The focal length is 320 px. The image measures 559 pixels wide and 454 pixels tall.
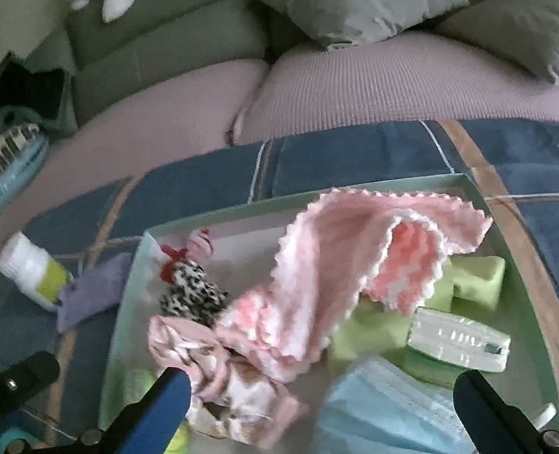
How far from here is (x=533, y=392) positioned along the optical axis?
119 millimetres

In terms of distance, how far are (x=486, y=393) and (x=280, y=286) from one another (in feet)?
0.438

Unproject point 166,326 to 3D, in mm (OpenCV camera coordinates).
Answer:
(-63, 52, 159)

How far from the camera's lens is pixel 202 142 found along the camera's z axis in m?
0.501

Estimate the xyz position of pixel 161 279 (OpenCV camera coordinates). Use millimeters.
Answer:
(-110, 45, 274)

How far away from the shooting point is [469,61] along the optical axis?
43.7 cm

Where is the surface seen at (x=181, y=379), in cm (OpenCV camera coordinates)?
(-3.5, 5.0, 9.4)

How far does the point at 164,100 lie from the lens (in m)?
0.705

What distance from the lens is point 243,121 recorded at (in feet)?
1.686

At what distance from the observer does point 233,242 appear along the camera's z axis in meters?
0.277

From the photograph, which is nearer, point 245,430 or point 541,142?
point 245,430

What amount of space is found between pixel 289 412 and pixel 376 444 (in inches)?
1.98

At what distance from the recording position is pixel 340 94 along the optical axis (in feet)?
1.462

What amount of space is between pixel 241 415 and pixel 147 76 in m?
1.016

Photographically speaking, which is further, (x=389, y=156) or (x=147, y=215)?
(x=147, y=215)

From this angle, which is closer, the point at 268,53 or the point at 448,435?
the point at 448,435

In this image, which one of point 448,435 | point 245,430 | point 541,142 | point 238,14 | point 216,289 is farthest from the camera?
point 238,14

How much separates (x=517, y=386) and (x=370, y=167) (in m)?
0.233

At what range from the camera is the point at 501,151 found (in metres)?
0.270

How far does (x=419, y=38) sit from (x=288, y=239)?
0.634 meters

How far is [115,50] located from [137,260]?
3.319 feet

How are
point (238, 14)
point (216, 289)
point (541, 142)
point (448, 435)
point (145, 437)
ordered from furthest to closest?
point (238, 14)
point (541, 142)
point (216, 289)
point (448, 435)
point (145, 437)

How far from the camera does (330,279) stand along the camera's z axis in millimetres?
195
